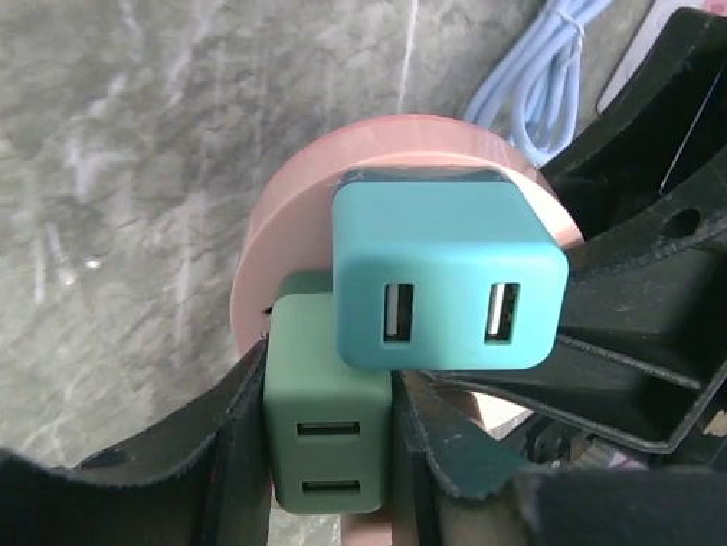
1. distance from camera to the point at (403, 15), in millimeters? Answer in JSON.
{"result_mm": 264}
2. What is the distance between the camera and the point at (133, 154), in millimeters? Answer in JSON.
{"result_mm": 209}
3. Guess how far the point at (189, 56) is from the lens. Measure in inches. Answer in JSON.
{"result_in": 8.3}
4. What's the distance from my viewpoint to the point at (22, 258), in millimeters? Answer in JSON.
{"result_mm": 196}
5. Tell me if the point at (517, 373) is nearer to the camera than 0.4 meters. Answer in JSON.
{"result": true}
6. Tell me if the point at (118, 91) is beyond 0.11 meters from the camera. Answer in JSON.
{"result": true}
